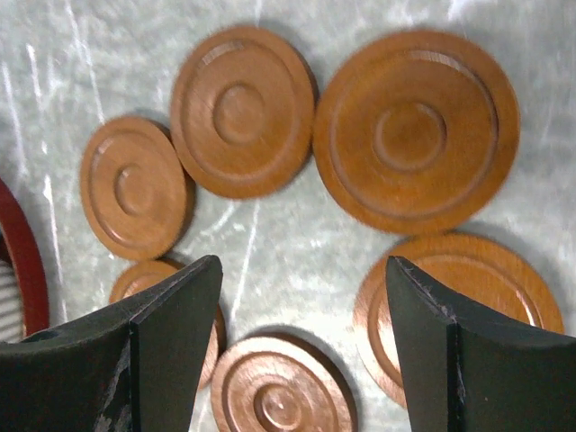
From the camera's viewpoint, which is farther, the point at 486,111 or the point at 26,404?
the point at 486,111

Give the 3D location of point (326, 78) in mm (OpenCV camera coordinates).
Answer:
(23, -82, 233)

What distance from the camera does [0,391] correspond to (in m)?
0.054

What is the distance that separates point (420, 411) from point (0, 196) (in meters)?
0.407

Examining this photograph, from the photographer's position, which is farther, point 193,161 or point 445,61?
point 193,161

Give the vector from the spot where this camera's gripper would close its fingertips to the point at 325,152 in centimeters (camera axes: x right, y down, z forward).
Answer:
(1.6, -5.5, 7.8)

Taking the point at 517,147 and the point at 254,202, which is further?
the point at 254,202

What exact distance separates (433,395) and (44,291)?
0.392m

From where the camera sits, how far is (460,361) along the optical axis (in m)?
0.071

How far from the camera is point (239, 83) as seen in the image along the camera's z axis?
9.89 inches

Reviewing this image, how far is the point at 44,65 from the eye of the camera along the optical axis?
0.346 metres

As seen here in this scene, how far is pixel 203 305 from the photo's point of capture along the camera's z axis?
0.132 metres

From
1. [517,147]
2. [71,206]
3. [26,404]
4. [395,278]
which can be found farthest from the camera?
[71,206]

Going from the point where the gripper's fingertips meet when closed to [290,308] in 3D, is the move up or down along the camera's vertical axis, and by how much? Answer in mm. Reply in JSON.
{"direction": "down", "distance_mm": 44}

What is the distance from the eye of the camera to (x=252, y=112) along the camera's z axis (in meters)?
0.251

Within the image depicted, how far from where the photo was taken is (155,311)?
0.095 metres

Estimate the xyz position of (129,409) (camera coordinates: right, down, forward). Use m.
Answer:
(-0.033, 0.040, 0.083)

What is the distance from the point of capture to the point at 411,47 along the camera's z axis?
7.82 inches

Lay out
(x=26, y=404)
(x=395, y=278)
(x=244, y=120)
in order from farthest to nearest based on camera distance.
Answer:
(x=244, y=120), (x=395, y=278), (x=26, y=404)

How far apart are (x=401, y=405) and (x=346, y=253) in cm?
9.4

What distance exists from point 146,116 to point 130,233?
0.296 feet

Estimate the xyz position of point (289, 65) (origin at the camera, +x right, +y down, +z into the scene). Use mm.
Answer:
(1, -90, 232)

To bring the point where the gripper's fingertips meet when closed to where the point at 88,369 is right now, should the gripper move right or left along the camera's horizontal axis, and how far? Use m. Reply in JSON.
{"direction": "left", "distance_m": 0.039}

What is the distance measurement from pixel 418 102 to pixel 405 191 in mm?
48

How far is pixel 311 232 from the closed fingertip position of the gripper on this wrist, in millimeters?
101

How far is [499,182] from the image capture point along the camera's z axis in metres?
0.187

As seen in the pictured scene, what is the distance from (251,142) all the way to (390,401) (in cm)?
18.6
